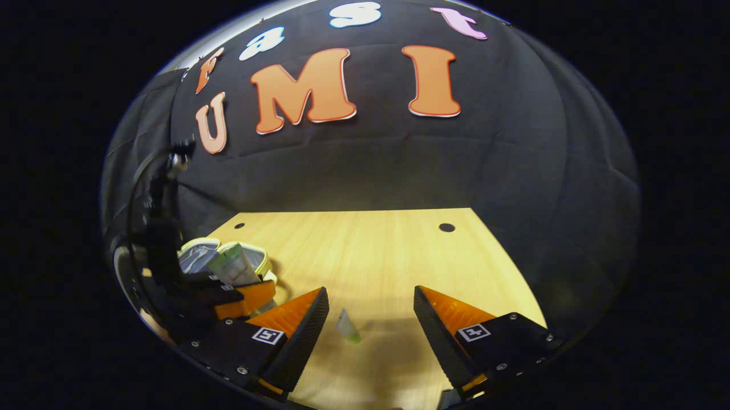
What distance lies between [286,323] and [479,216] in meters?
0.735

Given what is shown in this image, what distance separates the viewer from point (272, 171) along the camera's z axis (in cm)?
61.3

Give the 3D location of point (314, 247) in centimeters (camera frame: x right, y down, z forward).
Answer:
(-14.4, 12.1, 49.7)

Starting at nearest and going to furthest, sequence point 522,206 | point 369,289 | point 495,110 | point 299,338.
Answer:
point 299,338 → point 369,289 → point 495,110 → point 522,206

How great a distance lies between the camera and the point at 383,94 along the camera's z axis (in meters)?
0.427

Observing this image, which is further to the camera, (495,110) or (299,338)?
(495,110)

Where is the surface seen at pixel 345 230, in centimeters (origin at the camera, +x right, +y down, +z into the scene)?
(-6.2, 7.0, 56.5)

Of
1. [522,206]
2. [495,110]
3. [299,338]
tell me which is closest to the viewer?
[299,338]

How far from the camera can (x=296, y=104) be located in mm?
456

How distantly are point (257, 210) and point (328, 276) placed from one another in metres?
0.565

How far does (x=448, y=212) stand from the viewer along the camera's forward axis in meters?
0.591

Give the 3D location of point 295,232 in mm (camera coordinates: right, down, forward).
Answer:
(-236, 85, 581)

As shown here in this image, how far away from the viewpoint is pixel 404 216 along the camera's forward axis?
1.973 feet

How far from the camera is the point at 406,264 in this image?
397 mm

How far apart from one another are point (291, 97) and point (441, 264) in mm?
684

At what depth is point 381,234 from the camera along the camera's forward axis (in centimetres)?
52.4

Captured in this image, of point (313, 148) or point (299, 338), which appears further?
point (313, 148)

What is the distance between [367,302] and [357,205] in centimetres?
41.9

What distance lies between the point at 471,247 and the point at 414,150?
0.358m

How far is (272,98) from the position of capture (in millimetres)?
440

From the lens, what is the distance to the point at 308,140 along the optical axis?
533mm

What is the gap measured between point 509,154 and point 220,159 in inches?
44.91

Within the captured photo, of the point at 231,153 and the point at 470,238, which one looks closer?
the point at 470,238
